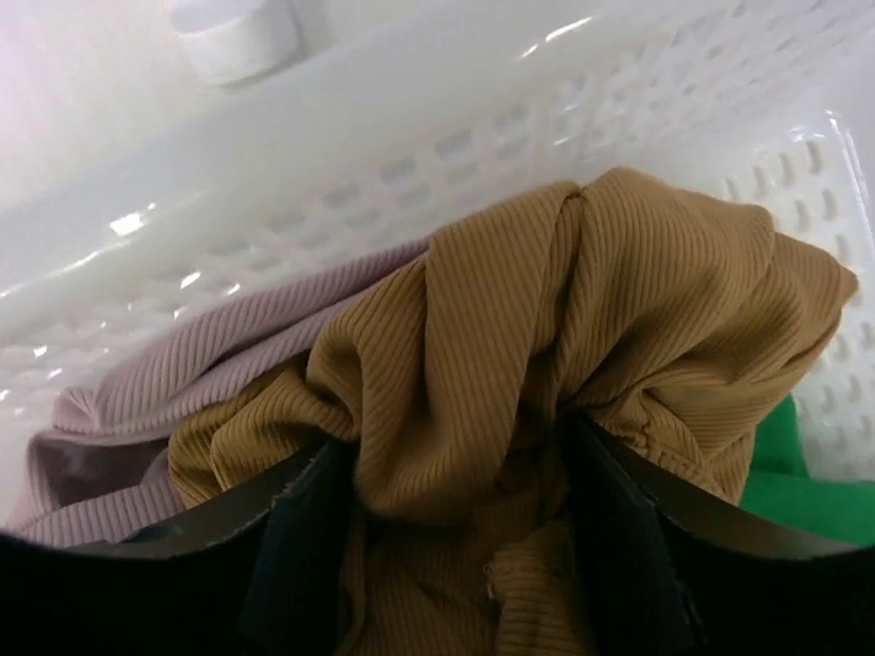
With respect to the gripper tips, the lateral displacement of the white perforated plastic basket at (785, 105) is 0.095 m right.
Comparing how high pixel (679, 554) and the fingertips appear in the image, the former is lower.
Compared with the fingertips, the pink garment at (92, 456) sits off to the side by 0.089 m left.
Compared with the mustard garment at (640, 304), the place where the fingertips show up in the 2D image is lower.
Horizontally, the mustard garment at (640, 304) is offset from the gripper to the right.
